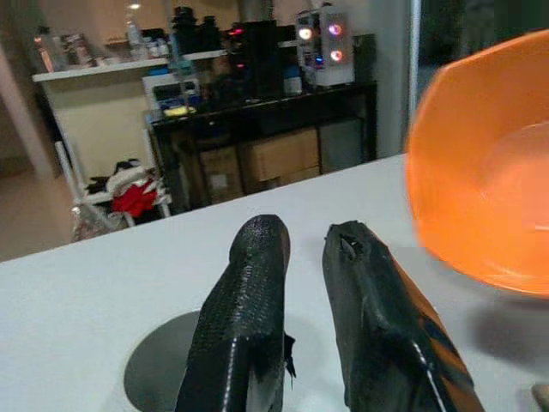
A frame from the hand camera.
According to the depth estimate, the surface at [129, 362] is 20.7 cm from the camera.
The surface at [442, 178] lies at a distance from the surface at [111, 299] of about 35.0 cm.
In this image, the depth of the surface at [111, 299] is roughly 38.5 cm.
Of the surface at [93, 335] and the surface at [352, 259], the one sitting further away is the surface at [93, 335].
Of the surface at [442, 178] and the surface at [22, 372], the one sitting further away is the surface at [22, 372].
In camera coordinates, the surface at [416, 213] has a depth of 24.9 cm.
